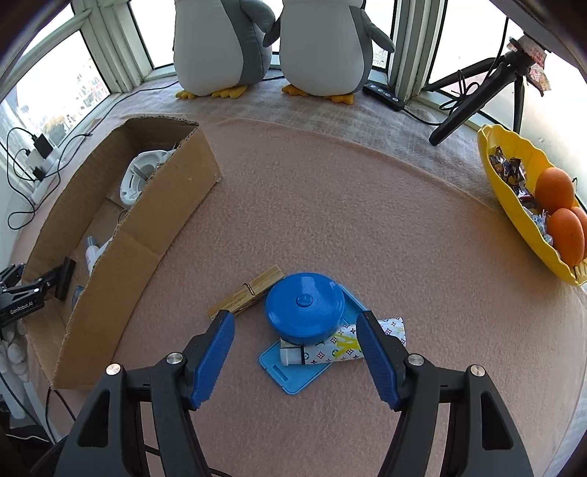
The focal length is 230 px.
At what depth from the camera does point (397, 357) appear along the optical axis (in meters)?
0.07

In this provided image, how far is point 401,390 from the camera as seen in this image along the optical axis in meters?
0.06

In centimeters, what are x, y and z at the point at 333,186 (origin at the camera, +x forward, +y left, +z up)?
(19.6, -3.5, 6.2)

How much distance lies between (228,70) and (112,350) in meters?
0.38

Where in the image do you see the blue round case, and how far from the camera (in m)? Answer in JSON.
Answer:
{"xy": [304, 306], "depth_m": 0.134}

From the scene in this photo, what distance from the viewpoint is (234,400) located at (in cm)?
13.3

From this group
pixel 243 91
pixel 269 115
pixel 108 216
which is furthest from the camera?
pixel 243 91

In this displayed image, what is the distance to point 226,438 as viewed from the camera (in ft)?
0.40

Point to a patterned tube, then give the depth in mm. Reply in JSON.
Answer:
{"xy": [338, 348], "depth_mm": 130}

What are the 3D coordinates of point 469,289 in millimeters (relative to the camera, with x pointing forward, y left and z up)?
(151, -150, -29)

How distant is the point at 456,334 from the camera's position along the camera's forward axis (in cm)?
13.8

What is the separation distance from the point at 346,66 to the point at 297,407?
35.0cm

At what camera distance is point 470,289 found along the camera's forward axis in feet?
0.49

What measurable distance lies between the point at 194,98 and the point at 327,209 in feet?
1.08

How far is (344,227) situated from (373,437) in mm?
165

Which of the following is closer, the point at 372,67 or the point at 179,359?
the point at 179,359

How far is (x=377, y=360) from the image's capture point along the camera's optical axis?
0.264ft

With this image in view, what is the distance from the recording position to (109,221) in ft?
0.65

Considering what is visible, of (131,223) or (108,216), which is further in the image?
(108,216)
